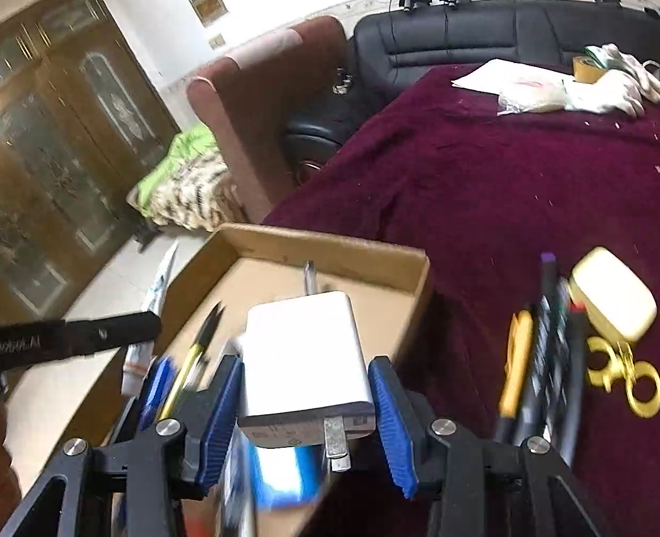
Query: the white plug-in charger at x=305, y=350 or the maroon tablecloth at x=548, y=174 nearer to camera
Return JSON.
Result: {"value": "white plug-in charger"}
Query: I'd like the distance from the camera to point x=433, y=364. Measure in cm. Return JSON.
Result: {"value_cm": 18.4}
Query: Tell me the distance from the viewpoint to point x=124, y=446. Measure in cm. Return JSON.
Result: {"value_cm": 6.3}
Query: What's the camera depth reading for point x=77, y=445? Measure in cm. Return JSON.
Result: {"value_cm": 5.5}
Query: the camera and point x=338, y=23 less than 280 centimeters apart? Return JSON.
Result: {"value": true}
